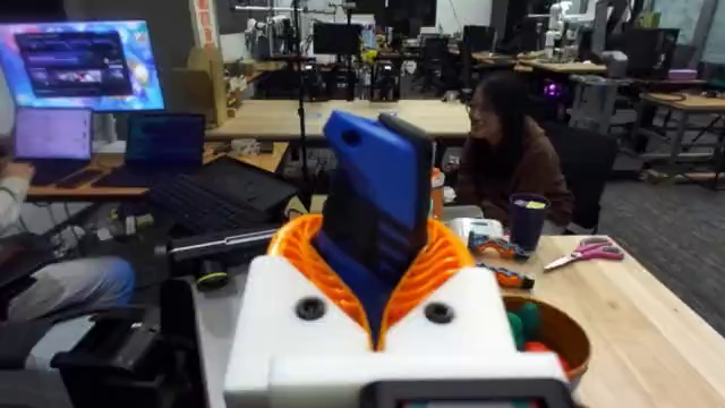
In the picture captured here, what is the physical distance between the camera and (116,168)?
1695 millimetres

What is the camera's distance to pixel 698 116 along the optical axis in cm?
416.7

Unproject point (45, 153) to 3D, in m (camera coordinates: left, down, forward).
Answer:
(1.394, -0.196, 1.795)

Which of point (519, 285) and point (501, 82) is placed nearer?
point (519, 285)

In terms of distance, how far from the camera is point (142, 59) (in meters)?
1.851

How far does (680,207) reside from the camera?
10.428 feet

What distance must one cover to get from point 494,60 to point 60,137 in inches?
187.40

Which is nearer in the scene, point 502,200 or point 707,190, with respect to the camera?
point 502,200

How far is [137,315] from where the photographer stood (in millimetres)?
380

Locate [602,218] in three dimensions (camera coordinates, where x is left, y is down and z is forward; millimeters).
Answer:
(-1706, 142, 3012)

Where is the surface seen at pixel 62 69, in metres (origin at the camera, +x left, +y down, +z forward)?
(1.361, -0.577, 1.850)

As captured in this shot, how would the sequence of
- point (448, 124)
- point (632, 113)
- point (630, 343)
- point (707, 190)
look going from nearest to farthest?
point (630, 343)
point (448, 124)
point (707, 190)
point (632, 113)

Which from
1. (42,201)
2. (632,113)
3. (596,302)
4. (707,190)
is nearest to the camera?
(596,302)

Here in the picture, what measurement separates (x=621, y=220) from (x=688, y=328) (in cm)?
263.6

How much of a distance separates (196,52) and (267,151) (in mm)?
812

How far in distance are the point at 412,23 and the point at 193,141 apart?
457.6 centimetres

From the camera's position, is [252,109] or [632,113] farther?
[632,113]

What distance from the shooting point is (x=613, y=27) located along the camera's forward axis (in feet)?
14.504

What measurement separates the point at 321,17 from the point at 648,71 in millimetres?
3704

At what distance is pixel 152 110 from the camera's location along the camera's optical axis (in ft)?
6.284

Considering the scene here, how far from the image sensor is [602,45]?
432.4 centimetres

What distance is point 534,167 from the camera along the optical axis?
5.268 feet

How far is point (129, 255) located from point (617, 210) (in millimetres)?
3264
